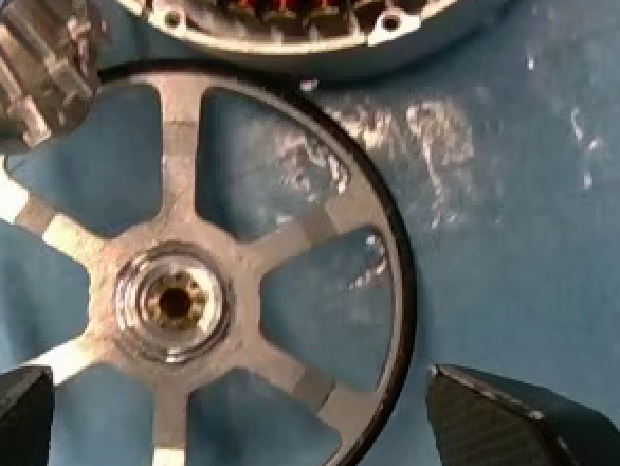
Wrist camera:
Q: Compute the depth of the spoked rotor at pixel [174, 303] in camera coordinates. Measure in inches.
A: 5.9in.
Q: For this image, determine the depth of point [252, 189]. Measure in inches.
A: 6.4in.
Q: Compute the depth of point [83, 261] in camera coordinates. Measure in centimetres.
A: 15.0cm.
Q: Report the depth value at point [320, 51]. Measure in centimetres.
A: 13.4cm.
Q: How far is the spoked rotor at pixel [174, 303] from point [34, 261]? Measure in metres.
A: 0.038m.
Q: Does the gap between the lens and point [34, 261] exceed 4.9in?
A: Yes.
